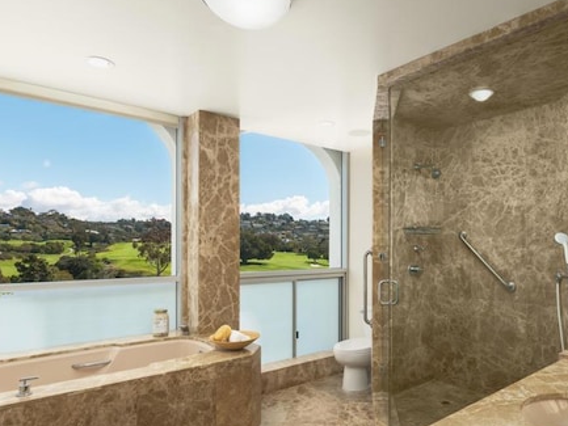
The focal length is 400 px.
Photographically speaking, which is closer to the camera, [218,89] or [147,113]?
[218,89]

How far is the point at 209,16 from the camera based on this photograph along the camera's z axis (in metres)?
2.07

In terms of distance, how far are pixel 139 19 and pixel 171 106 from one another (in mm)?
1310

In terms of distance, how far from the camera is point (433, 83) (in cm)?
249

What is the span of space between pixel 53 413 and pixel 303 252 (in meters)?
2.70

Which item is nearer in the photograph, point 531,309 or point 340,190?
point 531,309

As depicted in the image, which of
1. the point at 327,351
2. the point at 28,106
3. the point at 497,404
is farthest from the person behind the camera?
the point at 327,351

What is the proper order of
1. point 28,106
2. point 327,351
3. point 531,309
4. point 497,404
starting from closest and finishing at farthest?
point 497,404 < point 531,309 < point 28,106 < point 327,351

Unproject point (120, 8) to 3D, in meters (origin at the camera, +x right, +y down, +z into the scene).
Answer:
(-0.73, -0.93, 2.05)

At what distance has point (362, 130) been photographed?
381 centimetres

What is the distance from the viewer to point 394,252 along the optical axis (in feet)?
9.82

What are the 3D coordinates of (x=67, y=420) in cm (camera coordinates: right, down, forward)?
(-110, 107, 213)

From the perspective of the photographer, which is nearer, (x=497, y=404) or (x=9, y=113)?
(x=497, y=404)

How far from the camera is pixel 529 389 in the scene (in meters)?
1.20

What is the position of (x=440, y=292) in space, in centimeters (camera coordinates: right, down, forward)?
(130, 67, 316)

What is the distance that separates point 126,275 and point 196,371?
1.22m

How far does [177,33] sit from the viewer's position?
7.36 feet

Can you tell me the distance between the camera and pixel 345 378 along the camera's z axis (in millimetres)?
3558

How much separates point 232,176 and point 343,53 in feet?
5.31

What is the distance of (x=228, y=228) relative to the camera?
141 inches

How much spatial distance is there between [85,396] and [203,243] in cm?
149

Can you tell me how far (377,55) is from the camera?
2.35 metres

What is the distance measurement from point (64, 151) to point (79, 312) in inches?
47.3
